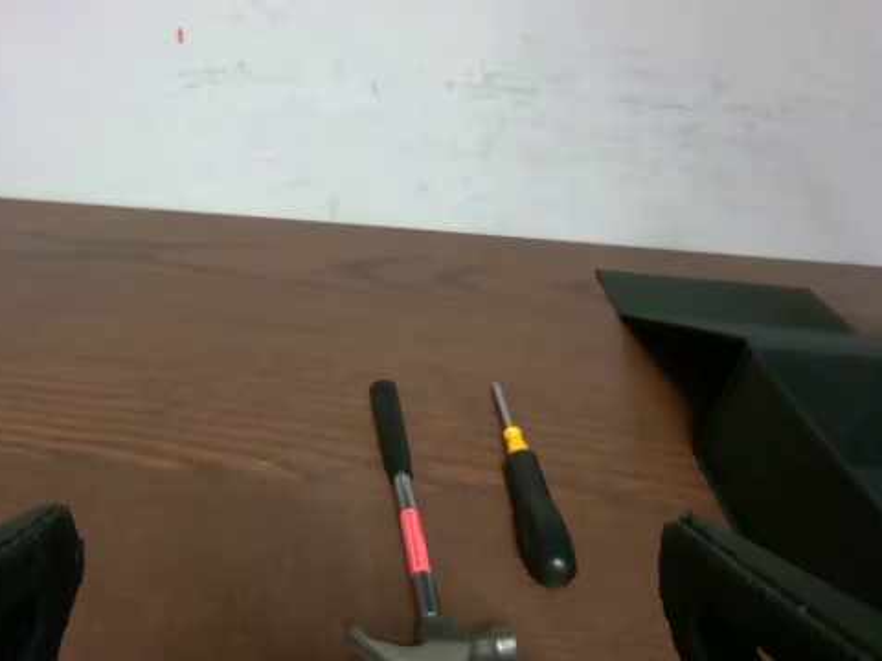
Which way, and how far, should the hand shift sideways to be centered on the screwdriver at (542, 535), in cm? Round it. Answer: 8 cm to the right
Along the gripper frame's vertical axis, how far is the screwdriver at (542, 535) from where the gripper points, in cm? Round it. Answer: 14 cm down
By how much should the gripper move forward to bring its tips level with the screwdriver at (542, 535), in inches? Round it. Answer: approx. 5 in
